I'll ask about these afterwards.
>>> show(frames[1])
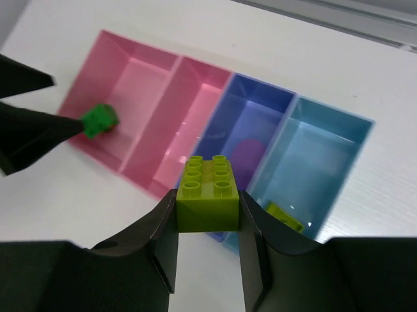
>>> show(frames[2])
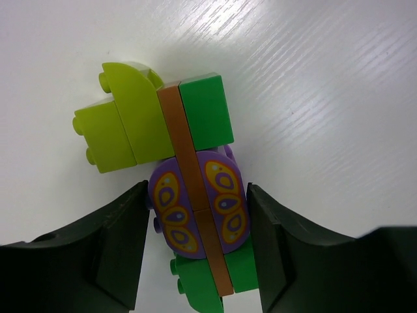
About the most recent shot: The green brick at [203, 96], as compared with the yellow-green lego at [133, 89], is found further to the right in the image.
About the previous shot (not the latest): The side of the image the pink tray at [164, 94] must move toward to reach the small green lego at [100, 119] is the left.
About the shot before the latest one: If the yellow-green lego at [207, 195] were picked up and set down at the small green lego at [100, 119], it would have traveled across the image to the left.
